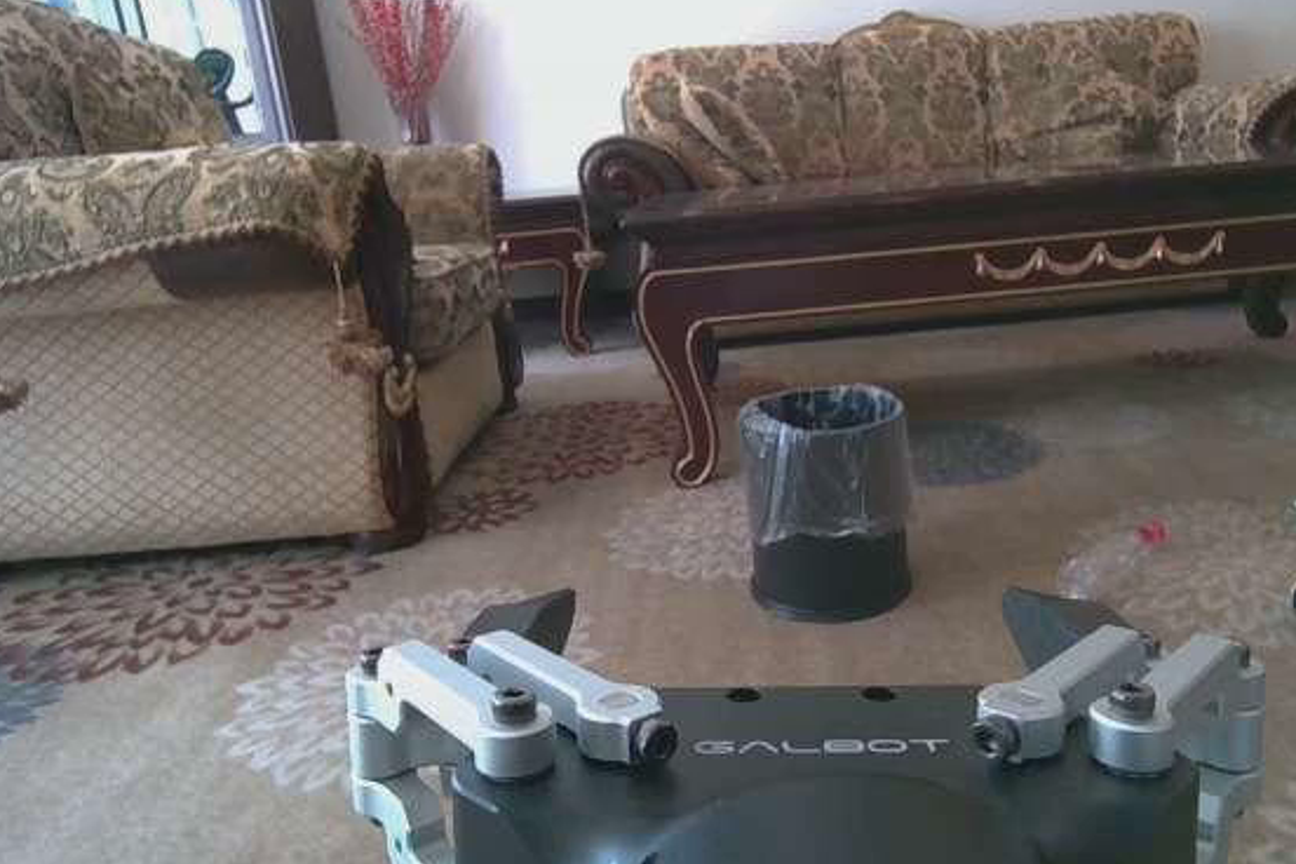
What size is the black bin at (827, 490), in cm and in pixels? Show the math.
True size ≈ 33.3 cm
Edges: (819, 390), (838, 622)
Size in the image = √((838 - 819)² + (622 - 390)²) = 233 px
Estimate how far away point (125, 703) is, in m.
1.150
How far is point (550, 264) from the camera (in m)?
2.855
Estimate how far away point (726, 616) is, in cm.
124.4
